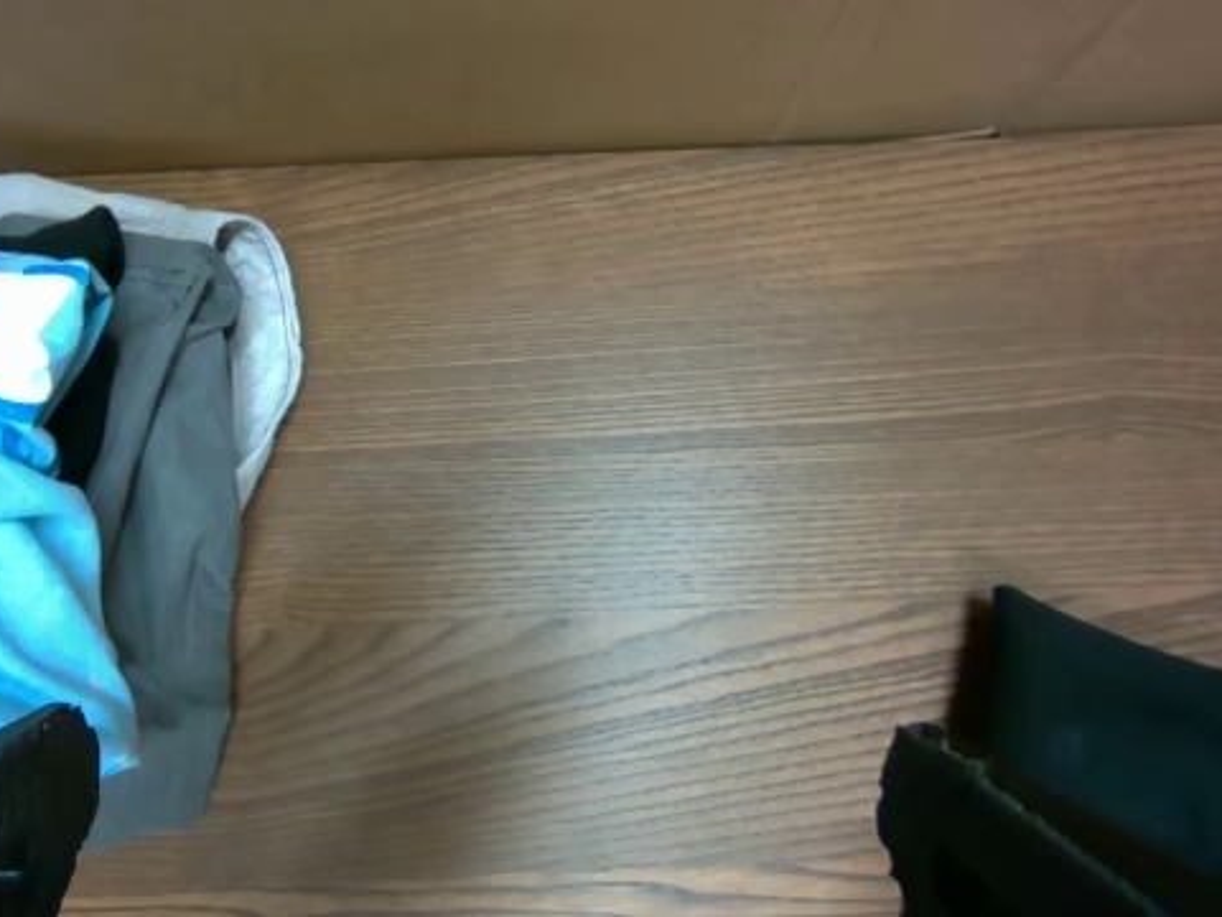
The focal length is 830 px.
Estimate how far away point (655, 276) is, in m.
0.450
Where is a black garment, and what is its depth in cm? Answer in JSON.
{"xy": [1098, 729], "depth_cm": 36.0}
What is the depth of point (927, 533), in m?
0.421
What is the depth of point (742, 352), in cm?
44.1
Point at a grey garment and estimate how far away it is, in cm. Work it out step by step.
Pixel: (161, 487)
Edge pixels: (164, 240), (164, 829)
Span in pixels = 829 - 240 = 589 px
Actual span ≈ 25.7 cm
Depth = focal length * actual span / span in pixels = 830 * 25.7 / 589 = 36.2 cm
